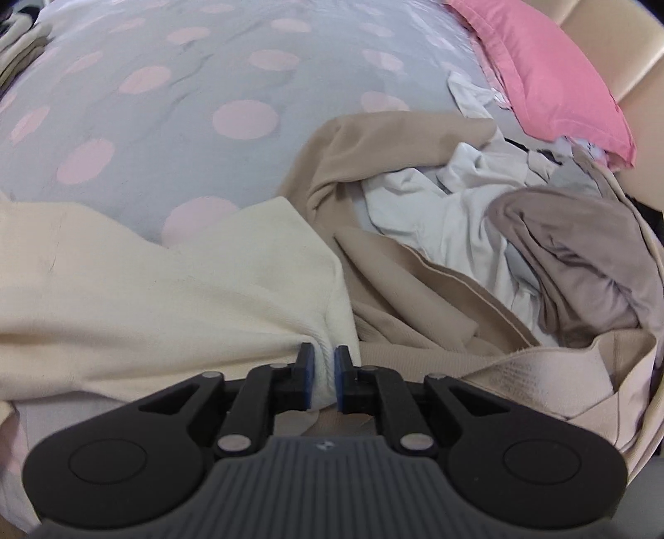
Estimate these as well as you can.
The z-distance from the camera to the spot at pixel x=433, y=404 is 7.8 centimeters.
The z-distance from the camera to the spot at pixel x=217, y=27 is 37.4 centimeters.
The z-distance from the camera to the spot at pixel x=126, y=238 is 17.7 centimeters.
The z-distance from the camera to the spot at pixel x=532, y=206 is 22.1 centimeters.
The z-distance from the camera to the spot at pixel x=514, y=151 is 32.9 centimeters.
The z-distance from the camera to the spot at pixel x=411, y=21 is 55.8 centimeters.
